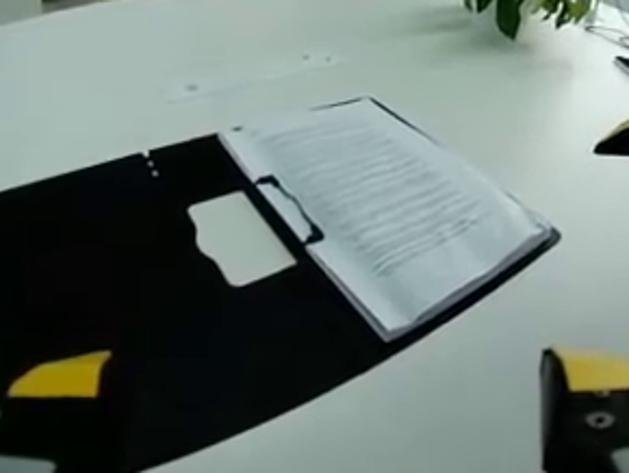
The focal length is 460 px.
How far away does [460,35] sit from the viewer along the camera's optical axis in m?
0.857

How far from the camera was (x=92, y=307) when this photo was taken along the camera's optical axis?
1.055 feet

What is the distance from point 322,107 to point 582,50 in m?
0.750

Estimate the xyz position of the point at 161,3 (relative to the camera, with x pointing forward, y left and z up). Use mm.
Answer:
(908, 360, 520)

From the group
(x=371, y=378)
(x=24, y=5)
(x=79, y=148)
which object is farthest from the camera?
(x=24, y=5)

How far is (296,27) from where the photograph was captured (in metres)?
0.812

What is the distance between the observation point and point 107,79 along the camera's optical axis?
0.601 m

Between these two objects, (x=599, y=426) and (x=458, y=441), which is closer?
(x=599, y=426)

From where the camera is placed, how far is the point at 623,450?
6.4 cm

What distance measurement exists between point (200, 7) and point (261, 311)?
80.6 centimetres

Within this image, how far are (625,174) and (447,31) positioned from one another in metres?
0.536

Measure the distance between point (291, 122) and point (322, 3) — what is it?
1.972ft

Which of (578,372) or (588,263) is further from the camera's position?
(588,263)

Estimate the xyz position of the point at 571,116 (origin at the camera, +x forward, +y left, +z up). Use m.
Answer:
(0.614, -0.402, 0.173)

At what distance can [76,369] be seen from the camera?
0.094 m

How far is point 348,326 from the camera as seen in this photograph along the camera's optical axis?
0.331 meters

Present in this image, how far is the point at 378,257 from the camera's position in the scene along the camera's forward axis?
14.47 inches

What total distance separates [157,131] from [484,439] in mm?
456

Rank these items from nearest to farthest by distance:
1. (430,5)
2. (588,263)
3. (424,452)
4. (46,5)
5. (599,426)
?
(599,426) → (424,452) → (588,263) → (430,5) → (46,5)

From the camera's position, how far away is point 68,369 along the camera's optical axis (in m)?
0.093

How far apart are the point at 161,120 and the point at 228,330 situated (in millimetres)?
315

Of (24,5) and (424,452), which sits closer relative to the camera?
(424,452)

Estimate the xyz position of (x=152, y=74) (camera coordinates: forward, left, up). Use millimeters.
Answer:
(617, 242, 231)
